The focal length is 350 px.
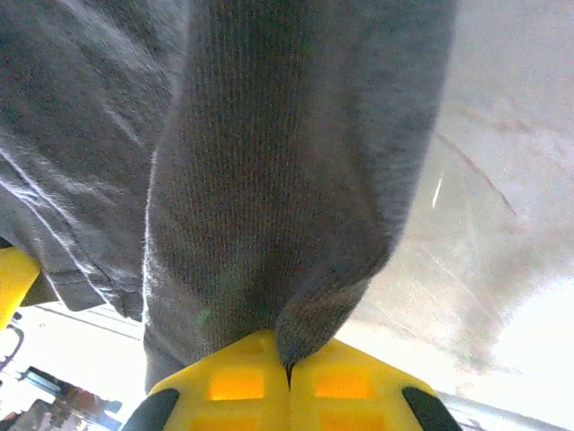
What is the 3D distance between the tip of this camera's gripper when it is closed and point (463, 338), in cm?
5.5

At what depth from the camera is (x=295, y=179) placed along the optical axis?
0.07 m

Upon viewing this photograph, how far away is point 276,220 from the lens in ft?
0.26

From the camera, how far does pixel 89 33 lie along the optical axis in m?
0.07

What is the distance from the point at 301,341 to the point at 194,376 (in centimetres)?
2.4

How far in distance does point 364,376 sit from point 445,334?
0.170 ft

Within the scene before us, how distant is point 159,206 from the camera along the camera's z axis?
0.285ft

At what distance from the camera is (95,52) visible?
2.99 inches

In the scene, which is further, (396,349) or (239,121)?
(396,349)

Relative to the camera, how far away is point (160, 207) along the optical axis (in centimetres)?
8.7

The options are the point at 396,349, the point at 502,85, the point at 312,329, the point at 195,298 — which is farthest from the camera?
the point at 396,349

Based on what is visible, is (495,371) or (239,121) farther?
(495,371)

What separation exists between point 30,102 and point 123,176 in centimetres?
3.0

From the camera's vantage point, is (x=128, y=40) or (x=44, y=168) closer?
(x=128, y=40)

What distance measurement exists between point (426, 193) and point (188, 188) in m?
0.05

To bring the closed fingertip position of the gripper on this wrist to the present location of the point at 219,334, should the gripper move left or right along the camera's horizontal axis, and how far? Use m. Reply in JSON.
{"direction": "left", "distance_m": 0.020}

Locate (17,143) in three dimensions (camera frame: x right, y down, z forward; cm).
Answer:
(-8.0, -2.2, 10.5)

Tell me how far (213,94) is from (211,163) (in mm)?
15

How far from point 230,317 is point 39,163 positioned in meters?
0.08

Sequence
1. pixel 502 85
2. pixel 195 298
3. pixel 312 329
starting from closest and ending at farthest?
pixel 502 85 < pixel 312 329 < pixel 195 298

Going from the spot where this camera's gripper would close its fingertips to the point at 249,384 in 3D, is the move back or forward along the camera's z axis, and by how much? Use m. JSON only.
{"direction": "back", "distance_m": 0.022}

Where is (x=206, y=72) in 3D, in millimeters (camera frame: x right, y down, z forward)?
(-14, -26, 63)

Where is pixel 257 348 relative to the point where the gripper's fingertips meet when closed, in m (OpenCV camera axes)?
(-0.007, -0.006, -0.014)

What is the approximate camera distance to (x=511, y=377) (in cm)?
11.3

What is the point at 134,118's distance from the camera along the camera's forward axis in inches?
3.36

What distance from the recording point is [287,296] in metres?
0.09

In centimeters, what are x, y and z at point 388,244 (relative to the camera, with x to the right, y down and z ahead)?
(2.3, 0.6, 7.7)
